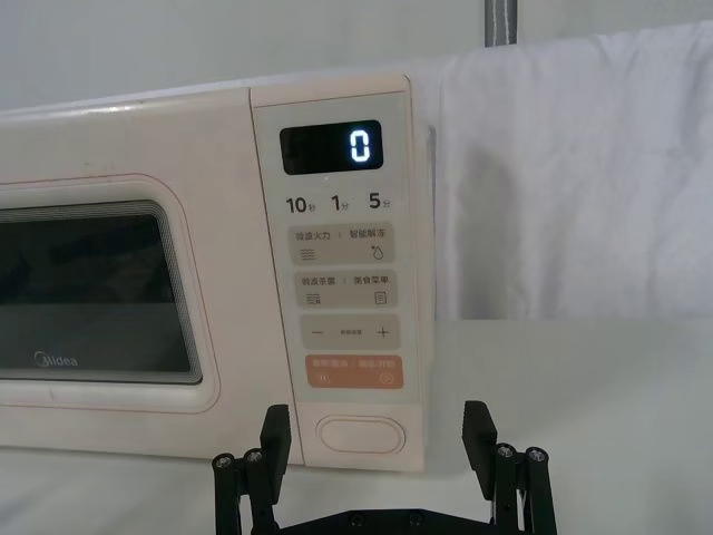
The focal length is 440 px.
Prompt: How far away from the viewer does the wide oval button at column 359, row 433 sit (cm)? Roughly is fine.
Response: 28 centimeters

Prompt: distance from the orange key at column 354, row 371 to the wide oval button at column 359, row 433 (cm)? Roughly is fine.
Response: 4 centimeters

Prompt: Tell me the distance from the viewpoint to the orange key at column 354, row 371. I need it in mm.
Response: 261 millimeters

